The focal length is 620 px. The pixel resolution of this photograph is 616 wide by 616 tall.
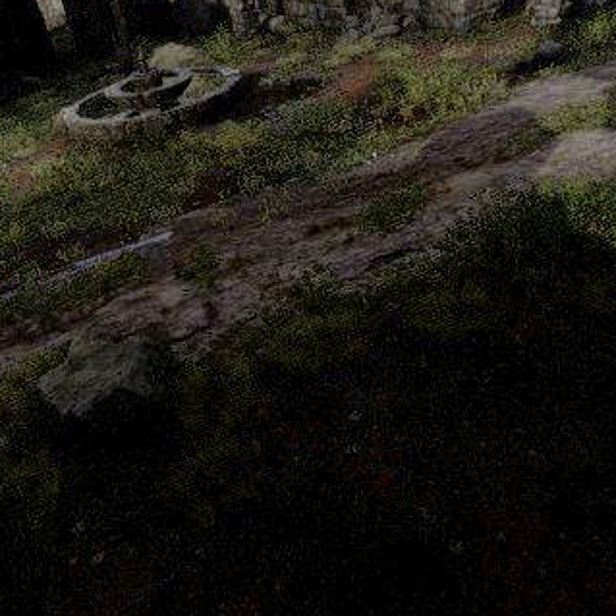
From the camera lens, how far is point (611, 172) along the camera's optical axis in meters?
8.13

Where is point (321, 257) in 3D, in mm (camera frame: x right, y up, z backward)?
(138, 610, -7648)

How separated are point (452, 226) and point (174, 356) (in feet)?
11.5

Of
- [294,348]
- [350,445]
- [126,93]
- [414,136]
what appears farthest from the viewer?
[126,93]

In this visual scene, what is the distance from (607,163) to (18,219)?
29.9 feet

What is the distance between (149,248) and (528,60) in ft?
27.9

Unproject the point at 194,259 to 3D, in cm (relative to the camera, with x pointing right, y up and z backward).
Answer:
(-153, 63, -810)

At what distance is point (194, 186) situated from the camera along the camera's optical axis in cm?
1027

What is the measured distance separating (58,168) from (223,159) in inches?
144

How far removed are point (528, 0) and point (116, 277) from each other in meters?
13.5

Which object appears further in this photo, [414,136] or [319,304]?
[414,136]

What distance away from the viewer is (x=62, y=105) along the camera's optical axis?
18624 millimetres

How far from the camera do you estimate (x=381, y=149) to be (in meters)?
10.0

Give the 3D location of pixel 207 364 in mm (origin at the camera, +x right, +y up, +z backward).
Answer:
(-992, -547, -5927)

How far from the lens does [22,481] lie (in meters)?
5.29

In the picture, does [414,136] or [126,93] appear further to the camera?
[126,93]

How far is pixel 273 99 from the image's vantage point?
13.6 metres

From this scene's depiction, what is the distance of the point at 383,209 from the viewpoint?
847 centimetres

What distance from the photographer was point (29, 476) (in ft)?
17.3

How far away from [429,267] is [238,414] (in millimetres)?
2966

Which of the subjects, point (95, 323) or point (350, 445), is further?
point (95, 323)

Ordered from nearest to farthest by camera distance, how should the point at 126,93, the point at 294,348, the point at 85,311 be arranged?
the point at 294,348
the point at 85,311
the point at 126,93

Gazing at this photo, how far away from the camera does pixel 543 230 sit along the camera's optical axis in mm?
7008
